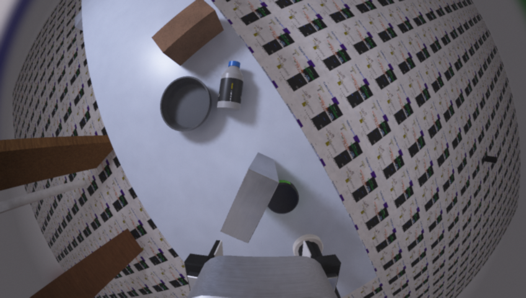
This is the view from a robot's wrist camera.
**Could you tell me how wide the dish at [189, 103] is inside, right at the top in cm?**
13.6

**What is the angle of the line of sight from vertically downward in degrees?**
4

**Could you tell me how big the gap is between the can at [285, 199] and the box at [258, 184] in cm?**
1.7

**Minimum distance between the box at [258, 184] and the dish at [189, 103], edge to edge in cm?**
15.5

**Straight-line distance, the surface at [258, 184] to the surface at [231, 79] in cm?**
27.9

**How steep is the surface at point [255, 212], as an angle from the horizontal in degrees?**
0

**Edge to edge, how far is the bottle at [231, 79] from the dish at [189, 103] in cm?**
1.7

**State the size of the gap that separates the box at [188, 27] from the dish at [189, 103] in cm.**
5.5

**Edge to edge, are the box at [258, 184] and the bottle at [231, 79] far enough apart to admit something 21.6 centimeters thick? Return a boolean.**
False

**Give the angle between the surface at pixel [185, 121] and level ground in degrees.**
0

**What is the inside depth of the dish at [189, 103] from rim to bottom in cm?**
4.1

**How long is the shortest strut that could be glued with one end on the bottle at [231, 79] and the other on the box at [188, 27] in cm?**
11.0

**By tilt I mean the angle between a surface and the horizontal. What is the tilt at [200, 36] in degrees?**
90

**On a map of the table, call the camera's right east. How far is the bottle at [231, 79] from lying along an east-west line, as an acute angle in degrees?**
84

